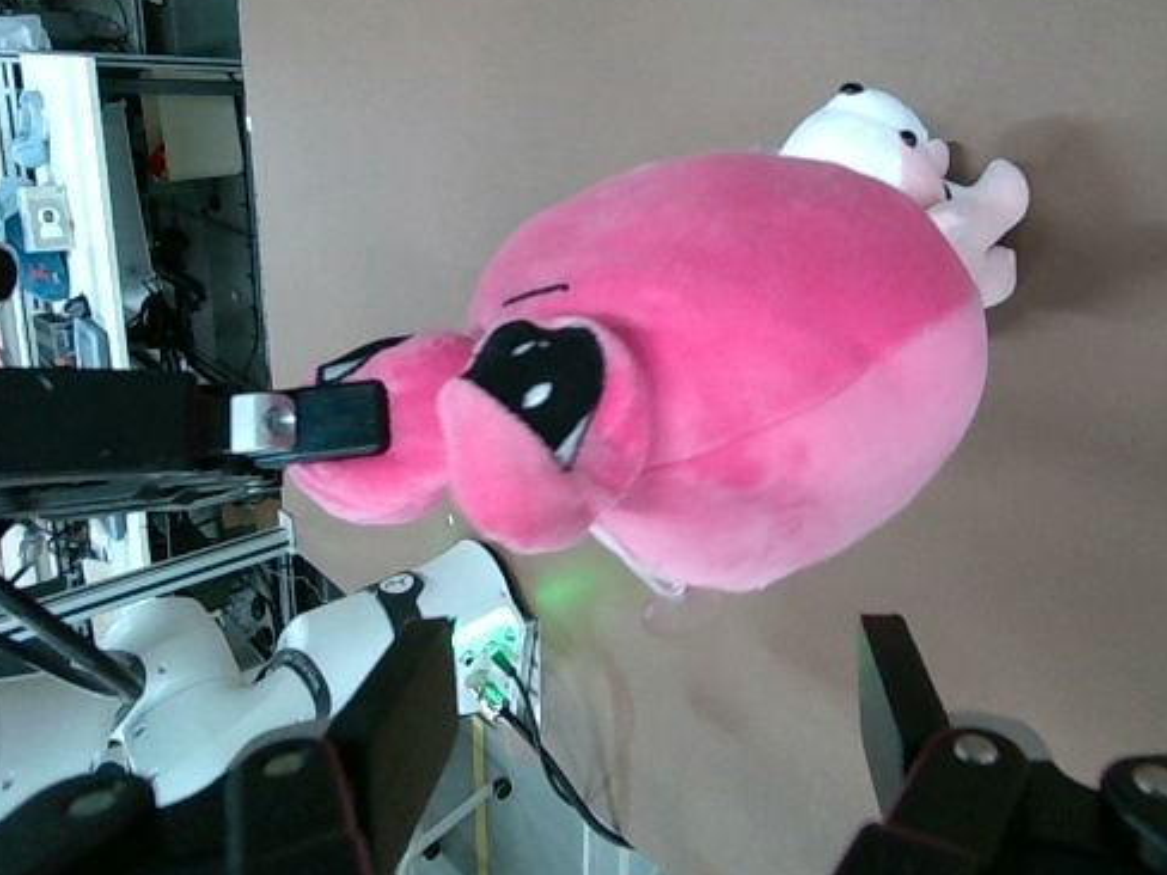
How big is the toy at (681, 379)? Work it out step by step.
Real size ~ 17.5 cm
Edge pixels: (392, 433), (985, 324)
Size in pixels = sqrt((985 - 392)**2 + (433 - 324)**2) = 603 px
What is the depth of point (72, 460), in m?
0.256
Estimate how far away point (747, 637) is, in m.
0.838
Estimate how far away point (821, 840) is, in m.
0.811
